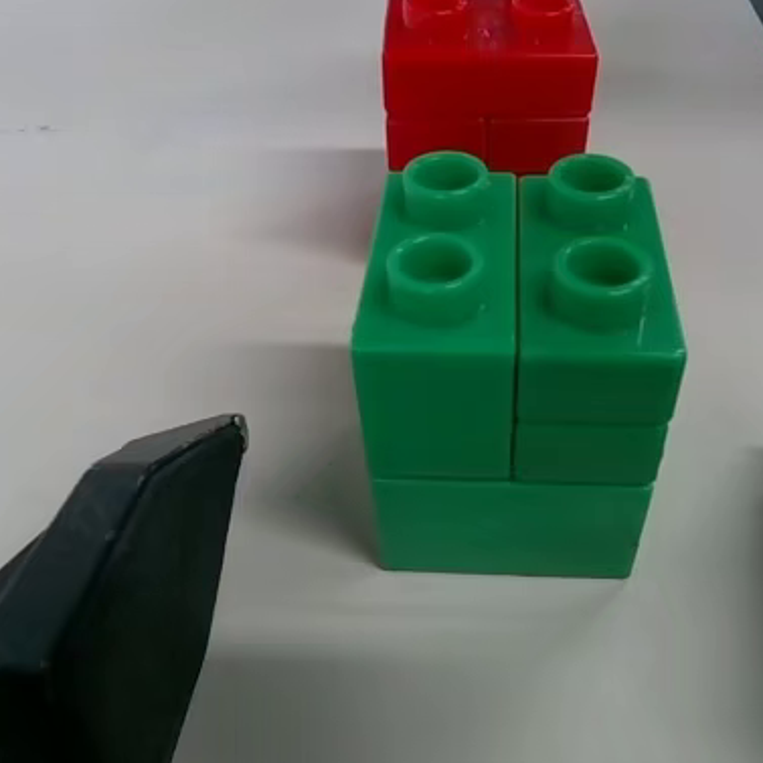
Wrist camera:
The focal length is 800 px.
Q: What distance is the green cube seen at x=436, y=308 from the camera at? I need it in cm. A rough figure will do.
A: 8 cm
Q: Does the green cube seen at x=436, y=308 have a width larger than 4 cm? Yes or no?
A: no
